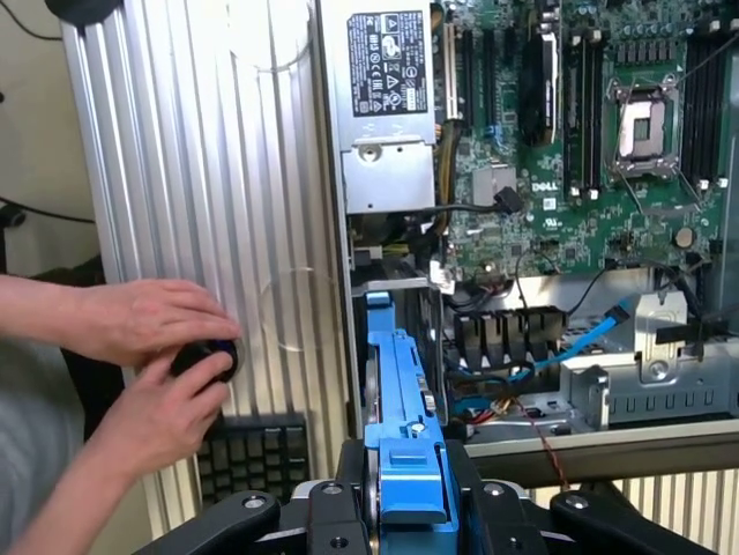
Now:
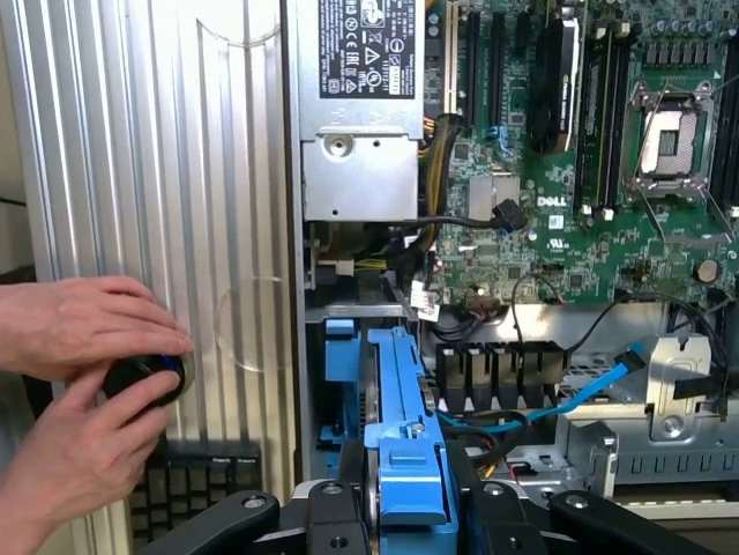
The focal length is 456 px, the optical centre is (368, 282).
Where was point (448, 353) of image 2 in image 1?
[464, 319]
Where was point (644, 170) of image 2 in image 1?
[623, 154]
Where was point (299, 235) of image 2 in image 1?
[343, 226]
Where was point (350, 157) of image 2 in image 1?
[379, 162]
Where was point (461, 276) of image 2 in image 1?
[470, 256]
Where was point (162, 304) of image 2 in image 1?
[214, 297]
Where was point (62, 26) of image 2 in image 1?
[118, 66]
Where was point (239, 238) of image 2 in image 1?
[277, 236]
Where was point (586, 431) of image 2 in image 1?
[584, 376]
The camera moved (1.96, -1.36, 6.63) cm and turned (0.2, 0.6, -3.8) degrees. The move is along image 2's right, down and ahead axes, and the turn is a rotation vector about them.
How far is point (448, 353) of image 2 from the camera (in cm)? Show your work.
Match in image 1: (464, 319)
Lens distortion: small
Corrected for the turn = (464, 319) rotated by (-0.2, -0.6, 3.8) degrees = (456, 327)
Disparity in y = 327 − 353 = -26 px
Pixels from centre = 327 − 282 = 45 px
Depth = (focal length × move down − pixels from centre × move ahead) ÷ disparity = (456 × (-1.36) − 45 × 6.63) ÷ (-26) = (-620.16 − 298.35) ÷ (-26) = -918.51 ÷ (-26) = 35.3 cm
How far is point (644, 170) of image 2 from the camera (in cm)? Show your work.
Match in image 1: (623, 154)
Lens distortion: small
Corrected for the turn = (623, 154) rotated by (-0.2, -0.6, 3.8) degrees = (624, 173)
Disparity in x = 624 − 644 = -20 px
Pixels from centre = 624 − 368 = 256 px
Depth = (focal length × move right − pixels from centre × move ahead) ÷ disparity = (456 × 1.96 − 256 × 6.63) ÷ (-20) = (893.76 − 1697.28) ÷ (-20) = -803.52 ÷ (-20) = 40.2 cm
